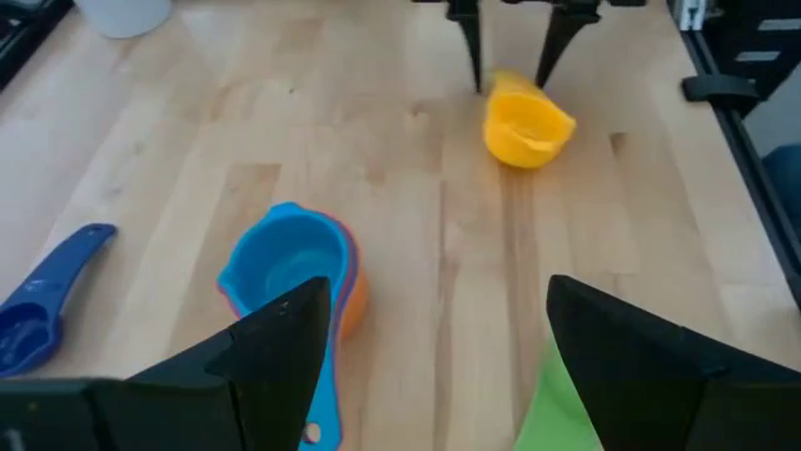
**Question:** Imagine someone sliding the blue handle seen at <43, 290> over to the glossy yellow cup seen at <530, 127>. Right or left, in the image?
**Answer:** right

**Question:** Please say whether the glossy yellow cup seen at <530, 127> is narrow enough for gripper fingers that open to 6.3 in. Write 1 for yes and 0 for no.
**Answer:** 1

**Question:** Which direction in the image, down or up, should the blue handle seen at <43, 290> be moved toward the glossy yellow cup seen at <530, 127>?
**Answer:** up

